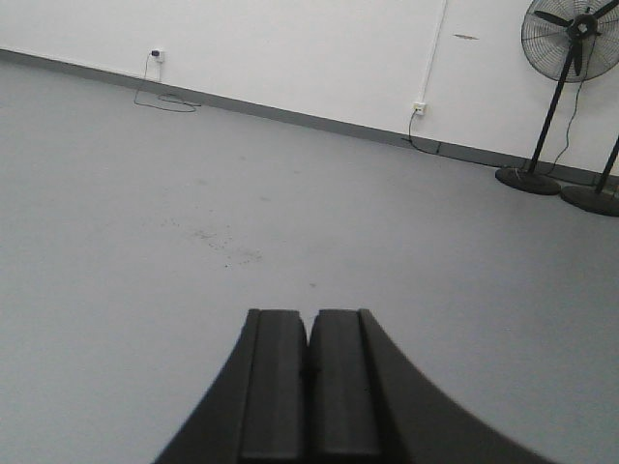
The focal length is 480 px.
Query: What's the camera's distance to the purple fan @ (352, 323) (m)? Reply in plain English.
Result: I can't tell, because I don't see any purple fan.
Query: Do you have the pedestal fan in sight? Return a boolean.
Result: true
